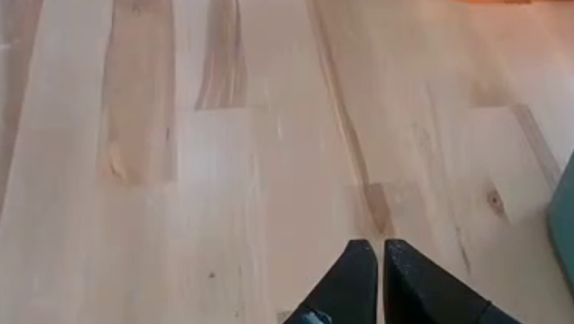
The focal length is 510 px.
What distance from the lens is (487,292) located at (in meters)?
0.242

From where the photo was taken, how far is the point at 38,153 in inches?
11.45

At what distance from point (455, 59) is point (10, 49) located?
28.6 cm

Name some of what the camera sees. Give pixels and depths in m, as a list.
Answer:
- tabletop [159, 137]: 0.297 m

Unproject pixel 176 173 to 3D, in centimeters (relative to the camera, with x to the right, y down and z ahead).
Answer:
(-5.9, 0.7, 28.3)

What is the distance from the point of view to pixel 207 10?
36.0 cm

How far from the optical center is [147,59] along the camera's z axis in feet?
1.091

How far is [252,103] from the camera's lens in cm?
31.2

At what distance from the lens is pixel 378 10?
363 millimetres

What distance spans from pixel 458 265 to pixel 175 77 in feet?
0.662

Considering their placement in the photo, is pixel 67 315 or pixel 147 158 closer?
pixel 67 315

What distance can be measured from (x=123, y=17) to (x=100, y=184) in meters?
0.132

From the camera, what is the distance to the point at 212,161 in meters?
0.287

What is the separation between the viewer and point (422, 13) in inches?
14.28

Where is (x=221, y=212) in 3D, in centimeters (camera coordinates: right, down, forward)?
(-3.3, 2.7, 26.9)

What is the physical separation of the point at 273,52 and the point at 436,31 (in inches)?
4.58

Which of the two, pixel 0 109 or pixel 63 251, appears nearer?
pixel 63 251

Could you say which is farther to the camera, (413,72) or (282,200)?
(413,72)
